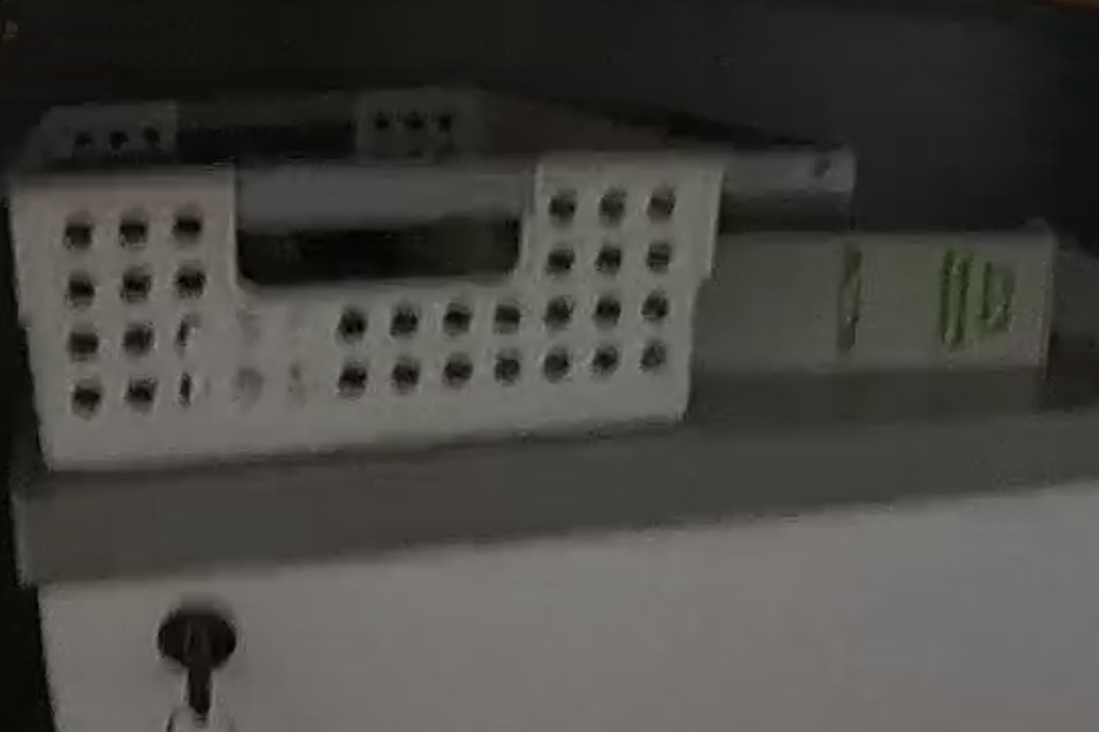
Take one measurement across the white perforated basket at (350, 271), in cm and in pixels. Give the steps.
Real size ≈ 20.0 cm
Opposite edges: (16, 290), (712, 256)
Apparent size = √((712 − 16)² + (290 − 256)²) = 697 px
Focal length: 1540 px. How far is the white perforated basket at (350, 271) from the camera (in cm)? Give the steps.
Depth = focal length × real size / apparent size = 1540 × 20.0 / 697 = 44.2 cm
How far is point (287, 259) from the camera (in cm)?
41.7
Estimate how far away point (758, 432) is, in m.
0.470
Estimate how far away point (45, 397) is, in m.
0.403
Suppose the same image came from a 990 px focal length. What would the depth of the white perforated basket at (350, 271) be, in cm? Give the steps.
Depth = focal length × real size / apparent size = 990 × 20.0 / 697 = 28.4 cm
